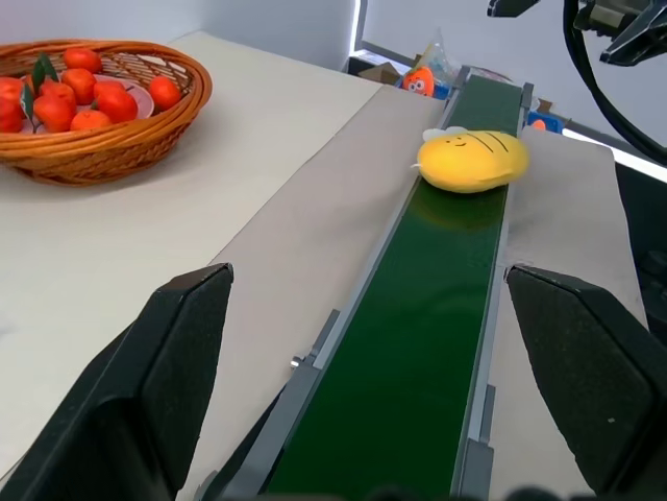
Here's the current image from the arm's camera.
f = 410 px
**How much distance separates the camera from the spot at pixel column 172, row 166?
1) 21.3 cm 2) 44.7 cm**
2

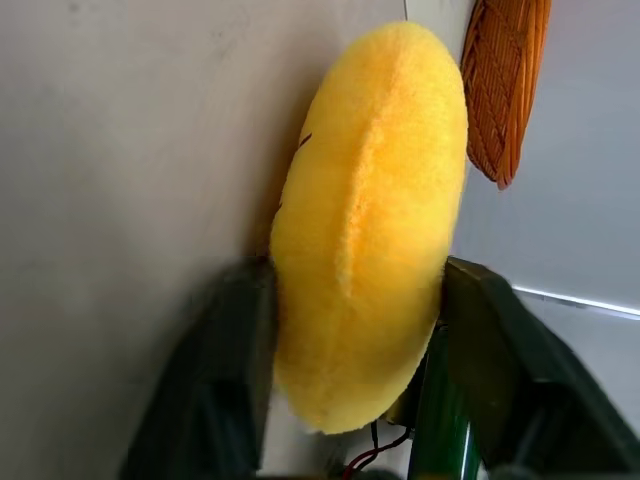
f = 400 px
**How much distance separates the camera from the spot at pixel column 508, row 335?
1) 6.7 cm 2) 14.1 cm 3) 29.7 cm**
1

